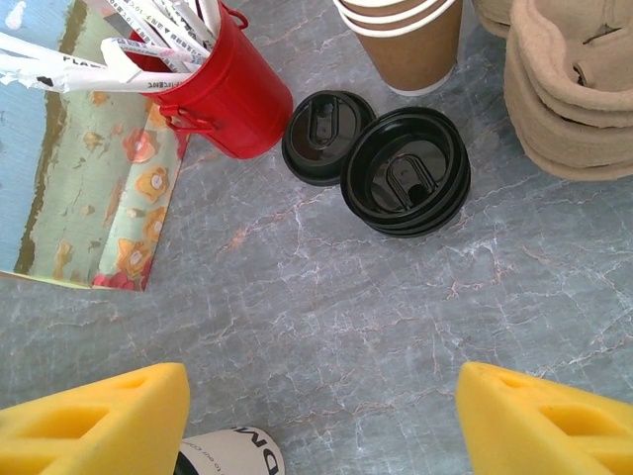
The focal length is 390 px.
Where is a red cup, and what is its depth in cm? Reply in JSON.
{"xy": [232, 94], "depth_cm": 30.0}
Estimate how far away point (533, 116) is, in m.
0.207
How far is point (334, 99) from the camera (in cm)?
33.1
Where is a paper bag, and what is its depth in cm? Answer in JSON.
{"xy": [79, 188], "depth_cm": 31.1}
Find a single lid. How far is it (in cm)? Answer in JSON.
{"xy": [324, 137], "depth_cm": 33.3}
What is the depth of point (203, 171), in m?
0.395
